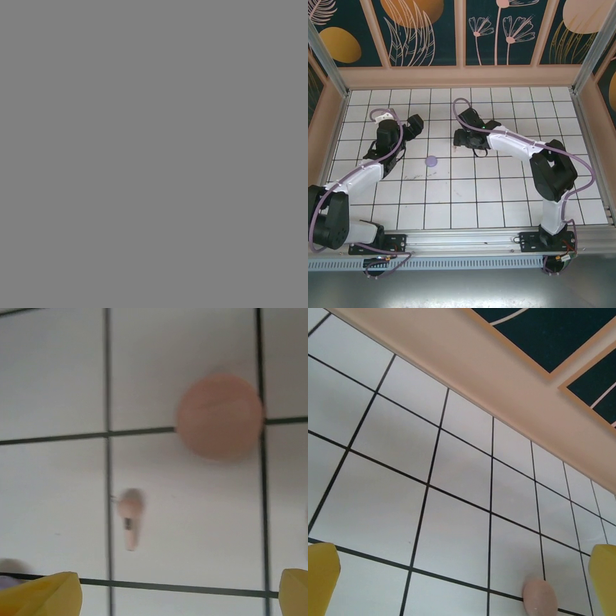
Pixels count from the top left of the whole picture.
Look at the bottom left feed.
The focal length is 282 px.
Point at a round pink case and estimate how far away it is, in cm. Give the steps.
Pixel: (219, 416)
Opposite edges: (176, 416), (262, 416)
Apparent size = 262 − 176 = 86 px
Real size ≈ 5.1 cm
Depth = focal length × real size / apparent size = 282 × 5.1 / 86 = 16.7 cm
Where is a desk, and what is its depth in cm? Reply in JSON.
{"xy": [37, 499], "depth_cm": 20.3}
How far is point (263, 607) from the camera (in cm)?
16.2
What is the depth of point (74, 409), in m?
0.197
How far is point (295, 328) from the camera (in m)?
0.161
